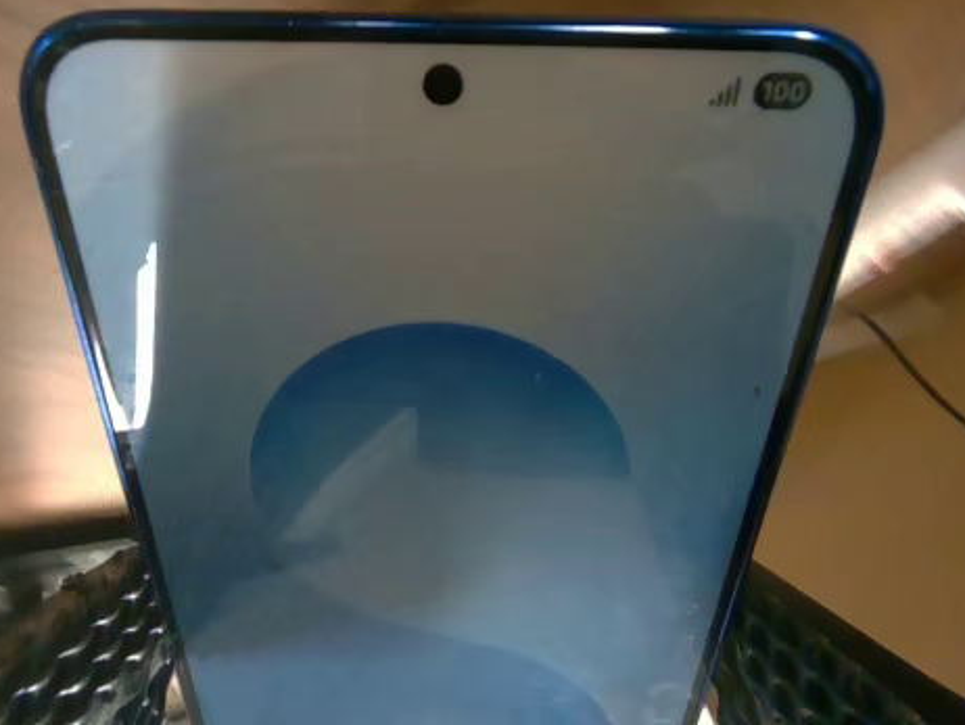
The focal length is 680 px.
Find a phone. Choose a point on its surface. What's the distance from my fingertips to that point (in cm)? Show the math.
Where the fingertips would meet: pixel (447, 590), depth ~ 9.5 cm
Phone: pixel (456, 241), depth ~ 6.4 cm
Ahead = object depth - fingertip depth = 6.4 - 9.5 = -3.1 cm
Right of the fingertips ~ 0.1 cm
Down from the fingertips ~ -4.4 cm
Total distance = sqrt(ahead**2 + right**2 + down**2) = sqrt((-3.1)**2 + 0.1**2 + (-4.4)**2) = 5.4 cm
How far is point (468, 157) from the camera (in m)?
0.06
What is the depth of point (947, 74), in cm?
33.0
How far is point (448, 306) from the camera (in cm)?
6.7
